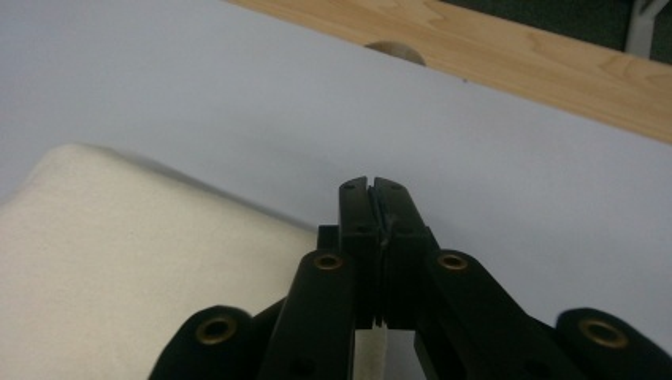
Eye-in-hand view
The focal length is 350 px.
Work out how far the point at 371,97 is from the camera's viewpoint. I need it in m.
0.191 m
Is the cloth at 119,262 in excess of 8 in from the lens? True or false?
false
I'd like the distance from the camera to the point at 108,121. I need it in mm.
176 mm
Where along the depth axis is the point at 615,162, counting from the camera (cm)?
17.5 cm
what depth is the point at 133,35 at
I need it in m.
0.208 m
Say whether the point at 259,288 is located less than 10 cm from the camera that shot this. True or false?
false
